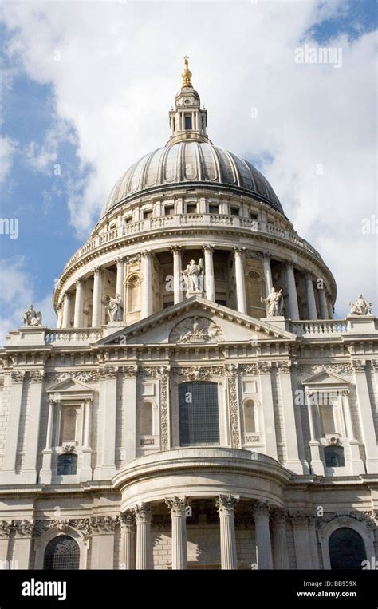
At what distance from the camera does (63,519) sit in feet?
127

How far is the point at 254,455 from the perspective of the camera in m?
36.6

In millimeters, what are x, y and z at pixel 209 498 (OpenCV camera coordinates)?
(960, 9145, 35594)

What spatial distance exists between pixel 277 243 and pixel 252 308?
263 inches

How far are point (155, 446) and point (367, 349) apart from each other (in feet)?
44.0

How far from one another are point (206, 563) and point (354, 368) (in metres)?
13.8

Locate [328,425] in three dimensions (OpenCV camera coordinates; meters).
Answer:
(7.78, 6.69, 41.91)

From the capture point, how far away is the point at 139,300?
57594 millimetres

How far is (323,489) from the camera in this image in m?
39.3

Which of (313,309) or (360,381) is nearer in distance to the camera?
(360,381)

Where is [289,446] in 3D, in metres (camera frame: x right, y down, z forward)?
(5.34, 7.58, 40.28)

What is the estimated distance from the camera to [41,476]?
39906 mm

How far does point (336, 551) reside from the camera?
126 ft

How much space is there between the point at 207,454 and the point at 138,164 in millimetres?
39794

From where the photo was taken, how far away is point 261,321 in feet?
144

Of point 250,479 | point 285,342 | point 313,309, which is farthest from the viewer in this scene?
point 313,309

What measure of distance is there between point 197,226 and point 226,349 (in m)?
18.0

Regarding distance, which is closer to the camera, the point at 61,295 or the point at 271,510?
the point at 271,510

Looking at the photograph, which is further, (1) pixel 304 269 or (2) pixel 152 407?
(1) pixel 304 269

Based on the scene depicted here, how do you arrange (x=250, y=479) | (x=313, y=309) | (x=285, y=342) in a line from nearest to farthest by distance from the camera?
(x=250, y=479), (x=285, y=342), (x=313, y=309)

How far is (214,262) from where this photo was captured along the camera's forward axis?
6078 cm

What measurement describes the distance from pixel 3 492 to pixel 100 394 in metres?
7.37

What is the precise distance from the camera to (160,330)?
43.9m
